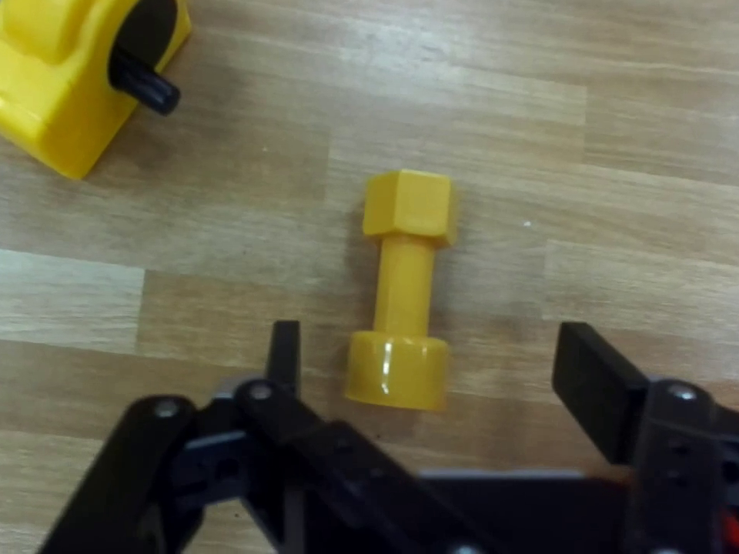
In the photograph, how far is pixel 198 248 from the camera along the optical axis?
0.17m

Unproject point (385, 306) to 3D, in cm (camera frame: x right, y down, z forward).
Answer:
(0.4, 0.9, 16.5)

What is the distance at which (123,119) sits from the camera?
169 millimetres

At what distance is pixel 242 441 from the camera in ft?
0.36

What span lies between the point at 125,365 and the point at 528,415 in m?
0.13

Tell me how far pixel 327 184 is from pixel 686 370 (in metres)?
0.14

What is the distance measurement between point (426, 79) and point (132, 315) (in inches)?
4.84

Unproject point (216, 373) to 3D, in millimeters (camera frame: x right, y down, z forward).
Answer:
(-48, 30, 173)

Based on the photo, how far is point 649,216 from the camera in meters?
0.20

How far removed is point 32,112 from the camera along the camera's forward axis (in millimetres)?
132

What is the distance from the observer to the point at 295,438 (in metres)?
0.10

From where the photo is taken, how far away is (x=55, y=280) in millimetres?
168

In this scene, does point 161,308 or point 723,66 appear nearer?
point 161,308

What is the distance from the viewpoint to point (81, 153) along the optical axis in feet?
0.52

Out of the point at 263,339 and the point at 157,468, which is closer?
the point at 157,468

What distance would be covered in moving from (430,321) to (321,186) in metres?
0.06

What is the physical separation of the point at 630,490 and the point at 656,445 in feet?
0.06

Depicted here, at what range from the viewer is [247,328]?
0.577 feet

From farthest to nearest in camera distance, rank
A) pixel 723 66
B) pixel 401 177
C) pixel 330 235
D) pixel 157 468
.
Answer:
pixel 723 66 > pixel 330 235 > pixel 401 177 > pixel 157 468

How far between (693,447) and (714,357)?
0.12 meters

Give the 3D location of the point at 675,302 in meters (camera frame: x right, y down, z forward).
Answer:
(0.102, 0.008, 0.199)

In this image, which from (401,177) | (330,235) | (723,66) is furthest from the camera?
(723,66)

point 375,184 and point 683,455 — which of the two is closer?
point 683,455
